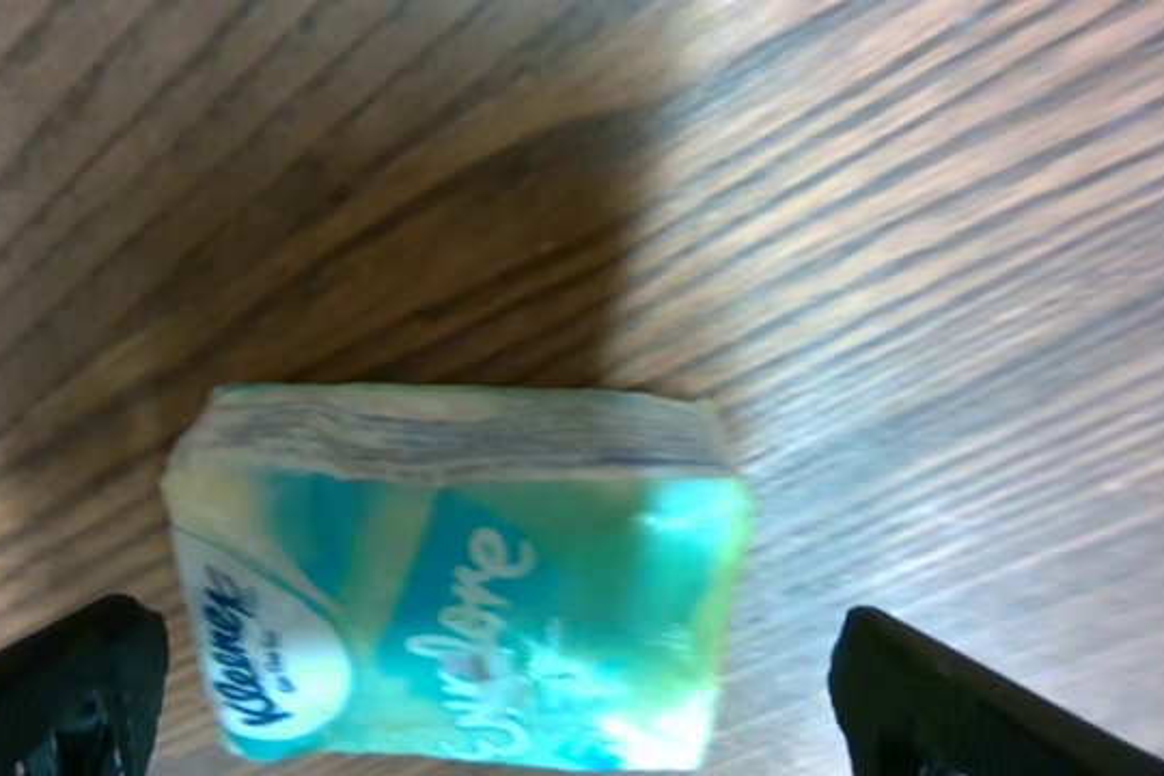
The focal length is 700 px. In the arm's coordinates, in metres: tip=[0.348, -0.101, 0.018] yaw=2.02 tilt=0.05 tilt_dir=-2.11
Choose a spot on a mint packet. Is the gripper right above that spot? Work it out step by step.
Mint packet: at (458, 548)
Going straight down, the gripper lands at: (484, 636)
Error right in the image ≈ -0.002 m
Error up in the image ≈ 0.018 m
Image right, in the arm's axes = (cos(yaw), sin(yaw)) = (cos(2.02), sin(2.02)) = (-0.434, 0.901)
Image up, in the arm's axes = (-sin(yaw), cos(yaw)) = (-0.901, -0.434)
Move = error right × image right + error up × image up = -0.002 × (-0.434, 0.901) + 0.018 × (-0.901, -0.434) = (-0.015, -0.010) m
New position = tip + move = (0.348, -0.101) + (-0.015, -0.010) = (0.333, -0.111) m
Distance to move = √((-0.015)² + (-0.010)²) = 0.018 m
Lined up (within 0.02 m)? 0.018 < 0.02, so yes
